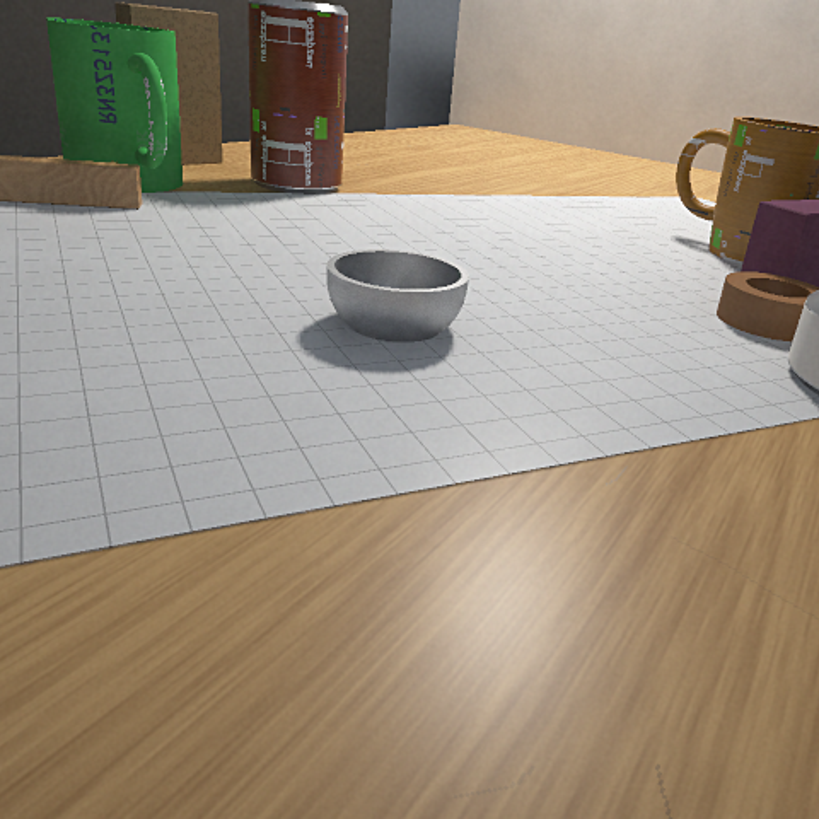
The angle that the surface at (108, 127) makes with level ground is 90°.
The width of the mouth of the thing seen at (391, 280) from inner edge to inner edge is 5 cm.
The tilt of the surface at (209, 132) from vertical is 0°.
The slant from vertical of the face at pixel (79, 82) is 0°.
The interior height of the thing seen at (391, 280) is 2 cm.
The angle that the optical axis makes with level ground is 27°.
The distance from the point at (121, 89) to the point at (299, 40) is 12 cm.
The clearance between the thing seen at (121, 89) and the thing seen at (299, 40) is 5 cm.
